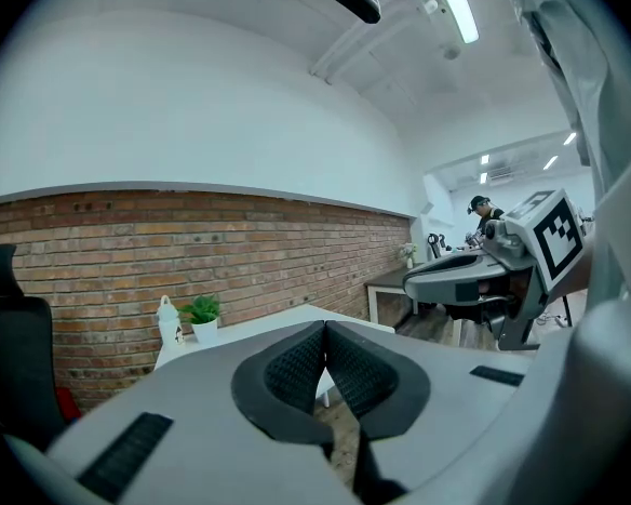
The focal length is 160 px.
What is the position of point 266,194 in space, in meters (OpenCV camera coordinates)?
(-0.286, -0.334, 0.887)

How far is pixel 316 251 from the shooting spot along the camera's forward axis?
118.6 centimetres

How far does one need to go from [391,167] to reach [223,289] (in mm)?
2370

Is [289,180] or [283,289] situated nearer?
[289,180]

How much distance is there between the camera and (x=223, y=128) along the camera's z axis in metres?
0.664

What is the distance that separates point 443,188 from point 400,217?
3493 mm

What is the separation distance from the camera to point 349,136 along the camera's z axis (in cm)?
137.3

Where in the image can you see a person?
[479,207]

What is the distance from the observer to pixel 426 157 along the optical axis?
7.679ft

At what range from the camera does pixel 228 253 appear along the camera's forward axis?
31.92 inches

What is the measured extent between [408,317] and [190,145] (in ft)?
9.805

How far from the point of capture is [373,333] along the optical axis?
81mm

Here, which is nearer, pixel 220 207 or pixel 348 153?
pixel 220 207

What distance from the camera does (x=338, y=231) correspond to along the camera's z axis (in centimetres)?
135.9

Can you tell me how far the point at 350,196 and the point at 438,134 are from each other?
276.2cm

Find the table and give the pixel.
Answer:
[291, 322]

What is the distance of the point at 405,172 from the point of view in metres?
2.343

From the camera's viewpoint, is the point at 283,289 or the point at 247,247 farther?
the point at 283,289

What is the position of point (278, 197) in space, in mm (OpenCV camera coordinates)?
(-234, -340, 966)
